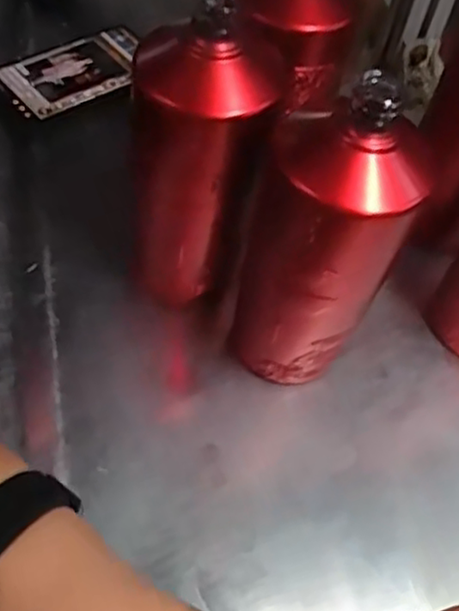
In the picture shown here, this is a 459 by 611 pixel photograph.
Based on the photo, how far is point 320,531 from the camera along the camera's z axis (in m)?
0.410

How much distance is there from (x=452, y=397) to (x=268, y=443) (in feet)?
0.458

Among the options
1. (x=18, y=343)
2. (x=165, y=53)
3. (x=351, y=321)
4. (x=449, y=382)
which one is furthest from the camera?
(x=449, y=382)

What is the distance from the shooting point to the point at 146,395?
1.474ft

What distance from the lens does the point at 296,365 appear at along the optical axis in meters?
0.439

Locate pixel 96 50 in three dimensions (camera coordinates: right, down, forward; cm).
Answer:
(-12.4, -23.9, 63.0)

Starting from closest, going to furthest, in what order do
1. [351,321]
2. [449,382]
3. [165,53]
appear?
[165,53]
[351,321]
[449,382]

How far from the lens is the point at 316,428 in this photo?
45.3cm

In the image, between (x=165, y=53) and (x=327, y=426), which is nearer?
(x=165, y=53)

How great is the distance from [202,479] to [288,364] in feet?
0.294

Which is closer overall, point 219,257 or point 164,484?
point 164,484

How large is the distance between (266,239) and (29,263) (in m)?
0.189

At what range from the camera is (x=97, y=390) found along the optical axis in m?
0.446

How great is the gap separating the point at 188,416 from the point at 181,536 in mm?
78

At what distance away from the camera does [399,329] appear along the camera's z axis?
511 mm

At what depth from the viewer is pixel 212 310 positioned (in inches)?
18.73

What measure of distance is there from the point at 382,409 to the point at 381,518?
7.6 centimetres

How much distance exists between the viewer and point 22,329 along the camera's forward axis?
1.497 ft

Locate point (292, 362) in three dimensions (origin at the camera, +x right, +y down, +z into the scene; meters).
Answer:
(0.040, 0.036, 0.435)

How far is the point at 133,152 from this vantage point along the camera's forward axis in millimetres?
483

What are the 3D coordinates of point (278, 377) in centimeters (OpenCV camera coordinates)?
(3.2, 4.8, 45.8)

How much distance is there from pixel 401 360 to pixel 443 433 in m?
0.058

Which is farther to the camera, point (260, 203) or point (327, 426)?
point (327, 426)
